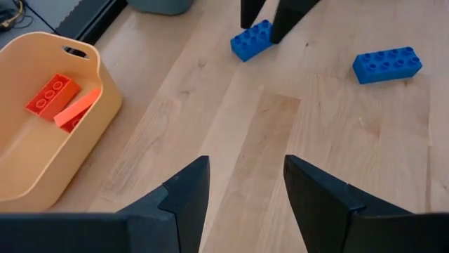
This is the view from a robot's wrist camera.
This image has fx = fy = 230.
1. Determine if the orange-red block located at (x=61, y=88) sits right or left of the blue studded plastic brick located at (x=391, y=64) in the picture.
Left
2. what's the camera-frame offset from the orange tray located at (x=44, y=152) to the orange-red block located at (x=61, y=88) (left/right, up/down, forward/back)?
0.009 meters to the right, 0.086 meters up and 0.018 meters forward
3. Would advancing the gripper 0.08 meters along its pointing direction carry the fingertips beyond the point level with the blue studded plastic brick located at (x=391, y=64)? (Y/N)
N
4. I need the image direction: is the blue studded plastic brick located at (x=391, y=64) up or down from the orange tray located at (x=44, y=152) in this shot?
Up
